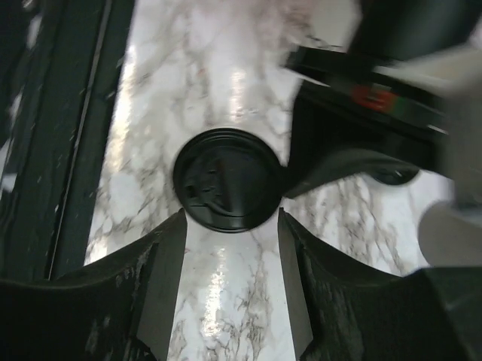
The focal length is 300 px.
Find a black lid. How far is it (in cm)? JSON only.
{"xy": [227, 174], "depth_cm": 24.7}
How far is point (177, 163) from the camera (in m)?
0.249
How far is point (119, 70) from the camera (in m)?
0.356
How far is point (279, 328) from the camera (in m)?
0.359
